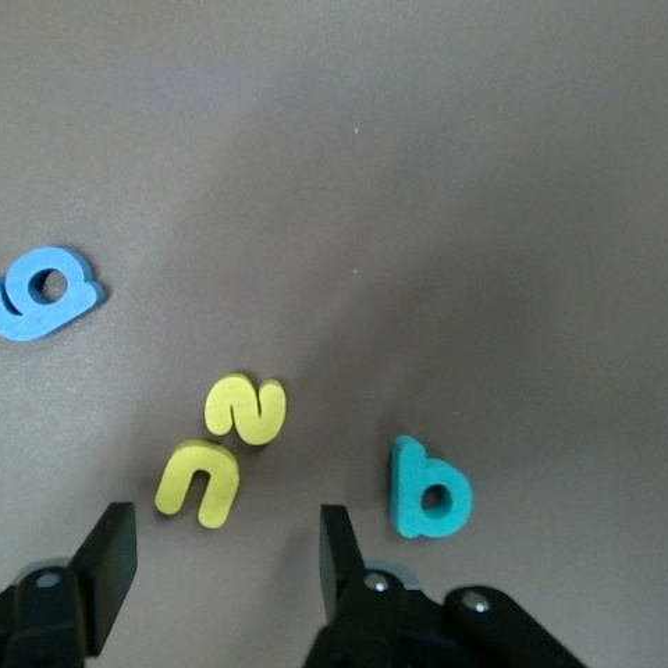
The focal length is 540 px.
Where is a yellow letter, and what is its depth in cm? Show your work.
Location: (194, 455)
Opposite edges: (164, 470), (235, 494)
Apparent span = sqrt((235 - 164)^2 + (494 - 470)^2) = 75 px
True span ≈ 2.4 cm
Distance from the camera = focal length * true span / apparent span = 540 * 2.4 / 75 = 17.3 cm
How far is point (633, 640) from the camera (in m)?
0.190
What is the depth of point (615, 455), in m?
0.184
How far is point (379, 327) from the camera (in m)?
0.176
